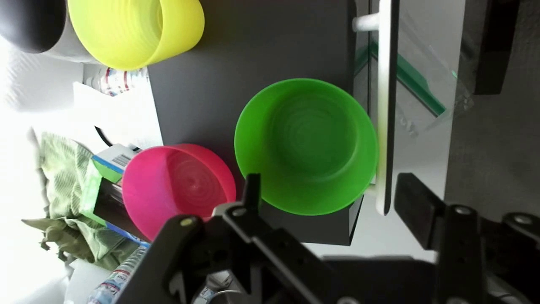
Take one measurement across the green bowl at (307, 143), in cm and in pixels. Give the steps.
Physical size ≈ 11.9 cm
Edges: (262, 89), (350, 204)
Apparent size = √((350 − 262)² + (204 − 89)²) = 145 px
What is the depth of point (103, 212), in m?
0.573
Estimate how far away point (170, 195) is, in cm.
35.9
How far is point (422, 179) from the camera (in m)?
0.498
